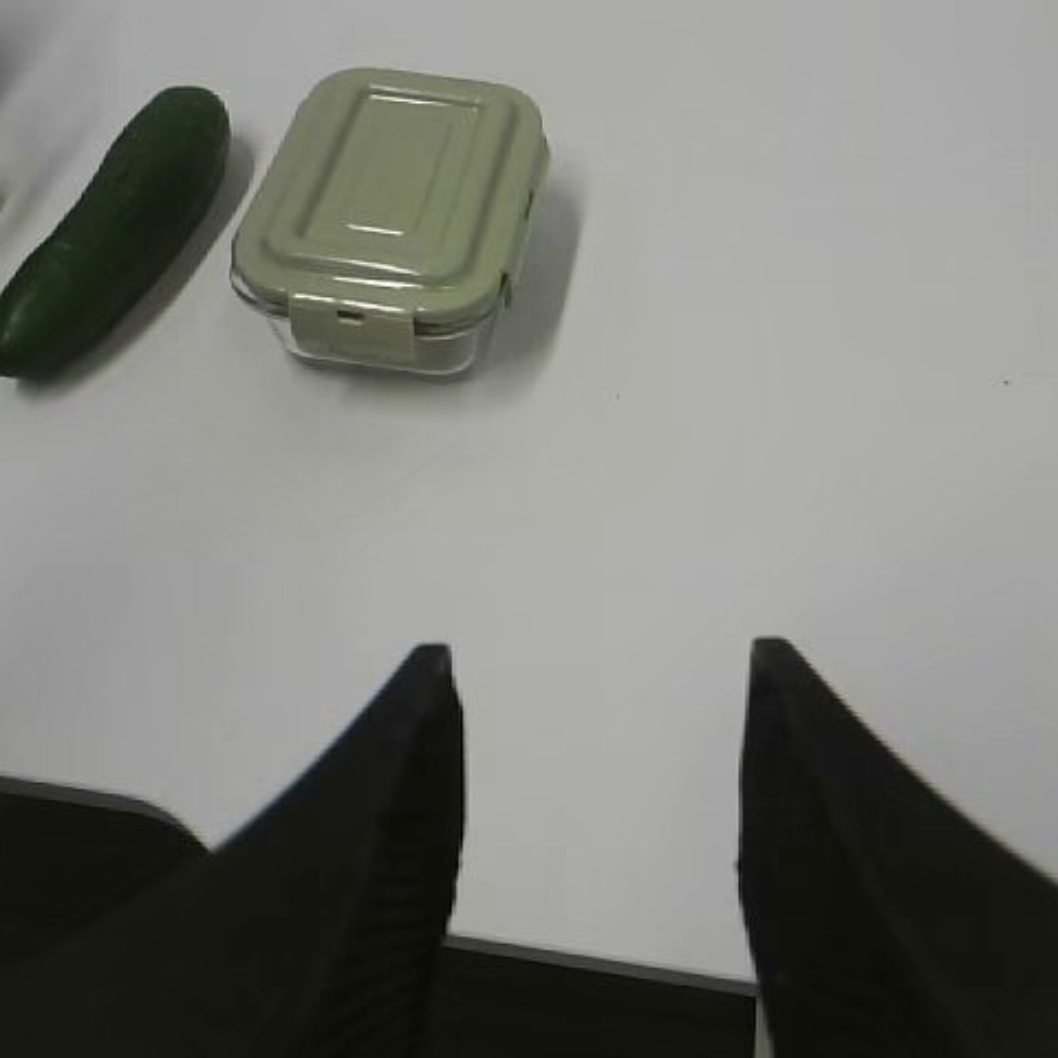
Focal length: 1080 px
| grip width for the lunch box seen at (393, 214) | 106mm |
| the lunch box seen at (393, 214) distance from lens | 415mm |
